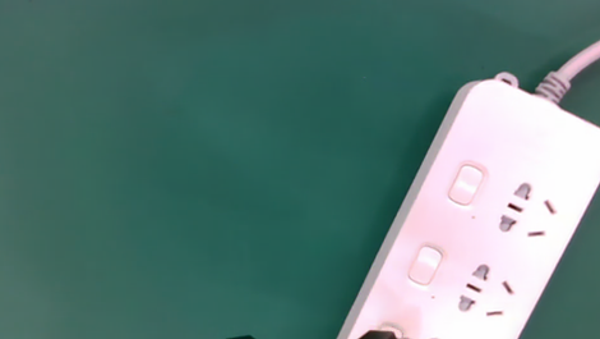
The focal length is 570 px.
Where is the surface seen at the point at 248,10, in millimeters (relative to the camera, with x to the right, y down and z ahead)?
(-25, -77, 285)

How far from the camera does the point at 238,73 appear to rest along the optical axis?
11.33 inches

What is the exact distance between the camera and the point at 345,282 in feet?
0.968

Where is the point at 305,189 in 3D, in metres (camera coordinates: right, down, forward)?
(0.003, 0.010, 0.292)

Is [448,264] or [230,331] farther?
[230,331]

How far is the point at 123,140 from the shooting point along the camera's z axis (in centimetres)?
29.3

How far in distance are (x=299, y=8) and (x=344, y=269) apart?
0.132 meters

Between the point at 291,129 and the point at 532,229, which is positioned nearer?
the point at 532,229

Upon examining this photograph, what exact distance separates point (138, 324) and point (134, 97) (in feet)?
0.382

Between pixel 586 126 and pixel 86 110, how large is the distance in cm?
23.8

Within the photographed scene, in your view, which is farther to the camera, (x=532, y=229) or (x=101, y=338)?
(x=101, y=338)

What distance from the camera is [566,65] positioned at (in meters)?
0.271

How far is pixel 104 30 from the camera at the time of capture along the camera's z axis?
288 millimetres

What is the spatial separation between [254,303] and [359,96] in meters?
0.119

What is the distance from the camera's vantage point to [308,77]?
287mm

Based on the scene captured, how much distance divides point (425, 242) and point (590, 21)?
0.440ft

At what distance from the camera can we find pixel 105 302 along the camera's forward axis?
0.301 meters

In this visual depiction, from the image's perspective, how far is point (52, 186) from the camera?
0.296 metres

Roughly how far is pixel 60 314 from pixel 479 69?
9.72 inches

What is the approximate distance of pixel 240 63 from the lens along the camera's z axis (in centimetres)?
28.7

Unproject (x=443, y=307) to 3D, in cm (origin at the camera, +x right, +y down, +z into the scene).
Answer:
(6.8, 6.5, 26.8)
